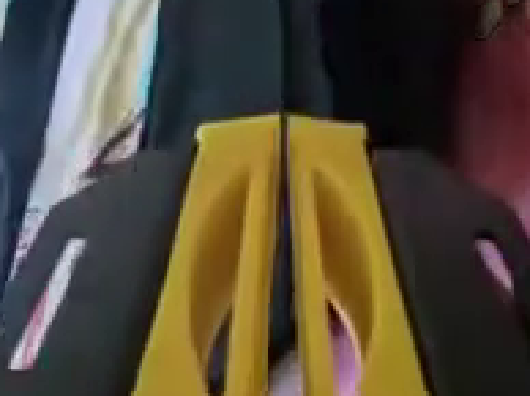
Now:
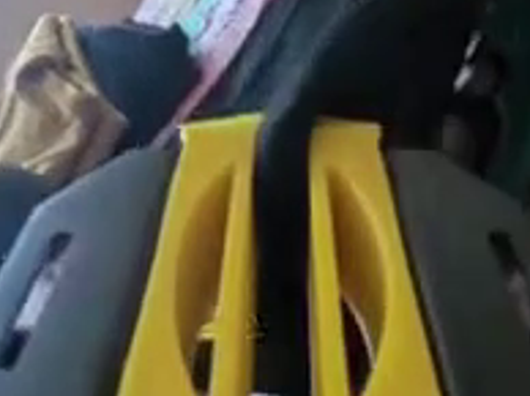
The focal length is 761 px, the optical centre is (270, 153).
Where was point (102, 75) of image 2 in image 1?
out of view
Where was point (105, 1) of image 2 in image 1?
out of view
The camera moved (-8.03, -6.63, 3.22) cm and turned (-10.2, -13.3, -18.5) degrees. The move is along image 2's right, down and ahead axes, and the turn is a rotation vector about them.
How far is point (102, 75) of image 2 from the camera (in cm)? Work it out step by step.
Match in image 1: out of view, so can't triangulate
Estimated depth ≈ 91.6 cm
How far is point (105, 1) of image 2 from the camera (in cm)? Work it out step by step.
Match in image 1: out of view, so can't triangulate
Estimated depth ≈ 181.2 cm
